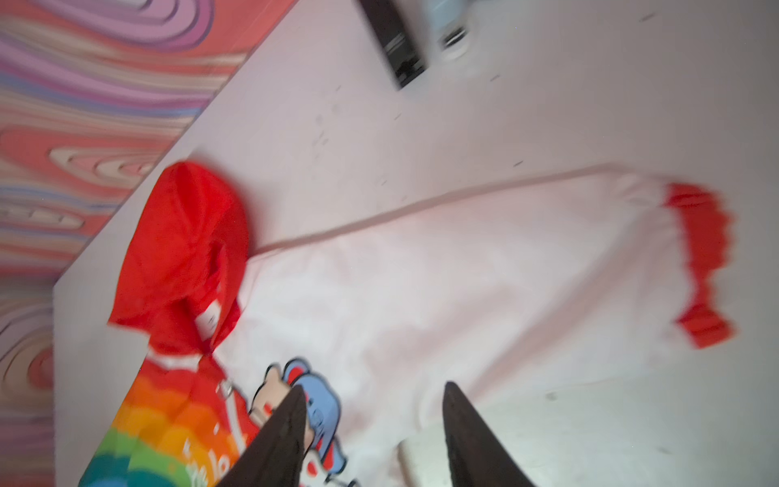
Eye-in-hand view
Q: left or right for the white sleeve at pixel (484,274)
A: right
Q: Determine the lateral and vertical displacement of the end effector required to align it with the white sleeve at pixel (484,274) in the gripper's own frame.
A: 7.8 cm right, 2.5 cm down
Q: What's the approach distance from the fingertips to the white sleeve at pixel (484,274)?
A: about 11.4 cm
